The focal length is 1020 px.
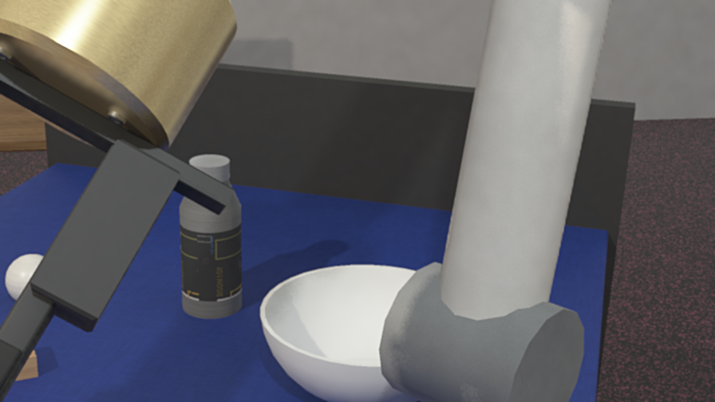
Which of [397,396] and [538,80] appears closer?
[538,80]

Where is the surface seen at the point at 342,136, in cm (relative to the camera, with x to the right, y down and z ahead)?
(-1.5, -6.5, 103.0)

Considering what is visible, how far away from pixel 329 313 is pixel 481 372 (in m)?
0.311

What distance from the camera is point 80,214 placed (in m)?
0.263

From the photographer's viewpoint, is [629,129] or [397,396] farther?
[629,129]

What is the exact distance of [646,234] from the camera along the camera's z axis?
2877mm

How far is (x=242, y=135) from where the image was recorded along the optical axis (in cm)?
105.8

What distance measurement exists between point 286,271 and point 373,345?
0.518 feet

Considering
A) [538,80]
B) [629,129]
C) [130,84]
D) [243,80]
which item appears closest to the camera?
[130,84]

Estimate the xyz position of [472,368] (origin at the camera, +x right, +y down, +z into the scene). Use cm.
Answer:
(5.1, 7.4, 45.4)

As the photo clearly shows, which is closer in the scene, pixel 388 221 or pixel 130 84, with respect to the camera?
pixel 130 84

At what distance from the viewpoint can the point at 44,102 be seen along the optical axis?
0.277 m

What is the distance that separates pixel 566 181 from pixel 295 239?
1.695ft

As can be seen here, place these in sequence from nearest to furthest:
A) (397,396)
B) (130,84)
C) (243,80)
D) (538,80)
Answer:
(130,84), (538,80), (397,396), (243,80)

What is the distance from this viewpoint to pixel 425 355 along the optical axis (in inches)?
18.48

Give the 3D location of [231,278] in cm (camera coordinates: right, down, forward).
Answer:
(-9.7, 6.0, 79.1)

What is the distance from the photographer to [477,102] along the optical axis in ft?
1.501

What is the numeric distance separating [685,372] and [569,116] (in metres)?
1.863

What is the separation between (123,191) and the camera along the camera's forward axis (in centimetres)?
26.7

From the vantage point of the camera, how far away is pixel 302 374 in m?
0.647

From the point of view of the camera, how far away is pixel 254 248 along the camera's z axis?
3.035 feet

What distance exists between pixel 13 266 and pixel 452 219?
44.4 cm

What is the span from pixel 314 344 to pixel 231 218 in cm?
11.8
